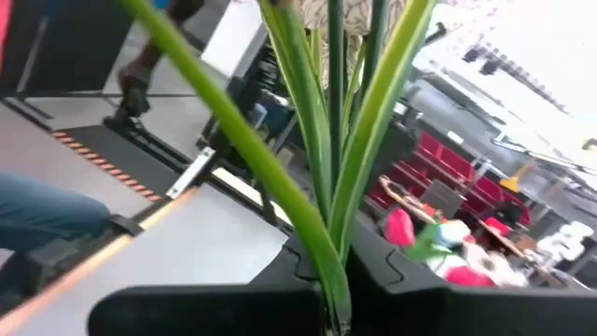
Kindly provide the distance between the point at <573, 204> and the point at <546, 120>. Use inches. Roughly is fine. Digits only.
50

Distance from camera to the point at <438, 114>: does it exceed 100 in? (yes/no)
yes

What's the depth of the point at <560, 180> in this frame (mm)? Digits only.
4162

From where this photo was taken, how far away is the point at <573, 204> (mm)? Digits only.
4161

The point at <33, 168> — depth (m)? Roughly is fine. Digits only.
1.56

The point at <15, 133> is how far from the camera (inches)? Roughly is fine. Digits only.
69

